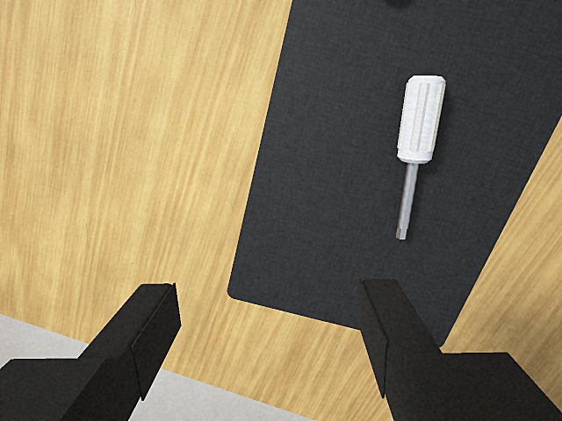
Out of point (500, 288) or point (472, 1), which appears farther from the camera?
point (500, 288)

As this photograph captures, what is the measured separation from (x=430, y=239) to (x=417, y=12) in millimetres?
183

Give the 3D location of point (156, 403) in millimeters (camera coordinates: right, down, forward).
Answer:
(-548, 854, 1506)

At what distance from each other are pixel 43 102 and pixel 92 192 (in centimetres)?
8.4

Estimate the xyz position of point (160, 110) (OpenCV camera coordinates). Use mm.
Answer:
(-100, -83, 284)

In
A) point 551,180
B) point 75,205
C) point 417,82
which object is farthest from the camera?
point 75,205

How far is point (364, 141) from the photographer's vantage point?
0.282 m

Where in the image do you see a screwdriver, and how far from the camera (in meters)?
[417, 136], 0.251 meters

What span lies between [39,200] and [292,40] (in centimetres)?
27.0

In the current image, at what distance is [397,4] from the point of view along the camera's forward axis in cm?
24.8

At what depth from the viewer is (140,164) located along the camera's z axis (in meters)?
0.301

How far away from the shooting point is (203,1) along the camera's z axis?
0.255 metres

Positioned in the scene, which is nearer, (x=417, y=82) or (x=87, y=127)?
(x=417, y=82)

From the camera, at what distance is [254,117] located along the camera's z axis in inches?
11.06

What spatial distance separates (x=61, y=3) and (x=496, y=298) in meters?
0.448

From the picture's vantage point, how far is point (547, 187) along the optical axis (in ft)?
0.934

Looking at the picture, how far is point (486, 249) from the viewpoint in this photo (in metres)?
0.306

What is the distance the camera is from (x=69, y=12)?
10.39 inches
